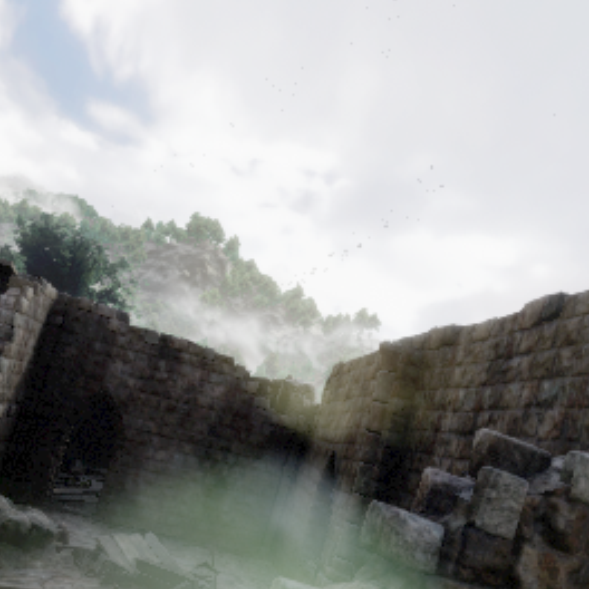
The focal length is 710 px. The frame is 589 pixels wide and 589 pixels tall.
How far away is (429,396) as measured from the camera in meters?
13.9

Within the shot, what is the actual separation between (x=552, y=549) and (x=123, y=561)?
513 inches

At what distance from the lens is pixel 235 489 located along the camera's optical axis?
2377cm

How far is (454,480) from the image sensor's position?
217 inches

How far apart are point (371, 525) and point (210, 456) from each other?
1915cm

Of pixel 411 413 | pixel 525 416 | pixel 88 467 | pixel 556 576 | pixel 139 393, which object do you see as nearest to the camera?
pixel 556 576

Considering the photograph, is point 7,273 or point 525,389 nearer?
point 525,389

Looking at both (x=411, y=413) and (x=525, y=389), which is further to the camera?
(x=411, y=413)

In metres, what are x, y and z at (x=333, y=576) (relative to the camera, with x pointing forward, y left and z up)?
(14.13, -0.84, -5.94)

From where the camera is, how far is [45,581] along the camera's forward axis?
1386 cm

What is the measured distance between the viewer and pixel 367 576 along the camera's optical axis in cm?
533

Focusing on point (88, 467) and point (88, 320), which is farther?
point (88, 467)

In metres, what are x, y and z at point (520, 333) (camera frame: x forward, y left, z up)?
(10.97, -3.48, -0.67)

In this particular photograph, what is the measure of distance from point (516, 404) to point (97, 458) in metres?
25.8

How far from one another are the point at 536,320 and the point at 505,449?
528 centimetres

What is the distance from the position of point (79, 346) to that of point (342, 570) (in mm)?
13015

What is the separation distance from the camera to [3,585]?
12.2 metres

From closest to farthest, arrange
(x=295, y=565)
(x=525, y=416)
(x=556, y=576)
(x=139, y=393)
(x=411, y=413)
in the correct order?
(x=556, y=576)
(x=525, y=416)
(x=411, y=413)
(x=295, y=565)
(x=139, y=393)

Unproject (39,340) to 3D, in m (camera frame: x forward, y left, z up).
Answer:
(22.50, 7.91, -1.58)

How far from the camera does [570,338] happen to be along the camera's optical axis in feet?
31.3

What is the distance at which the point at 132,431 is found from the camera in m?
23.5

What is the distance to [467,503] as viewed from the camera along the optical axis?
5.18m

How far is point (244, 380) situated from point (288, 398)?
14.9 ft
